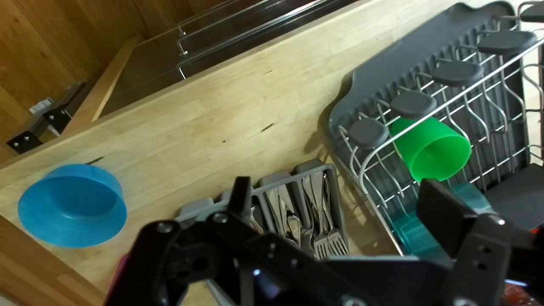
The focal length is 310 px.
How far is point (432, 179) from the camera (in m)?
0.151
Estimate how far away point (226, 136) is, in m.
0.444
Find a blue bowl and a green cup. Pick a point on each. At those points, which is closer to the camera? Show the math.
Blue bowl: at (72, 208), depth ≈ 44.0 cm
Green cup: at (423, 143), depth ≈ 37.6 cm
Comparison: 37.6 < 44.0
Closer: green cup
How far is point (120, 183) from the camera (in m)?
0.440
